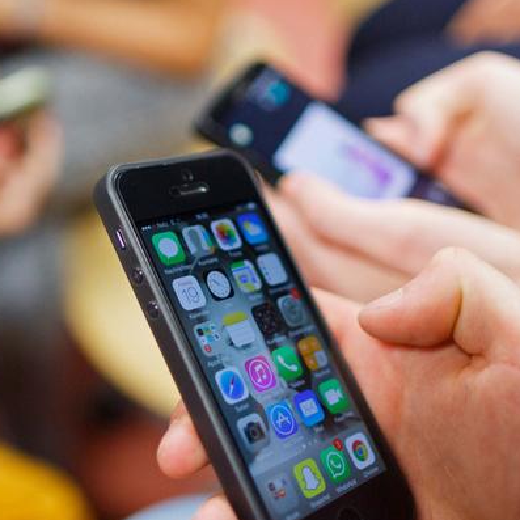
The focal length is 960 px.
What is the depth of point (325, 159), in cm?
33.1
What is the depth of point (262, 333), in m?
0.279
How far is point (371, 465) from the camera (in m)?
0.280
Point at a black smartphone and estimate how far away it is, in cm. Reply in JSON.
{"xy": [257, 368], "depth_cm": 27.3}
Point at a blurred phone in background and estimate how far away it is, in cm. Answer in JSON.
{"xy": [309, 140], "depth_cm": 33.2}
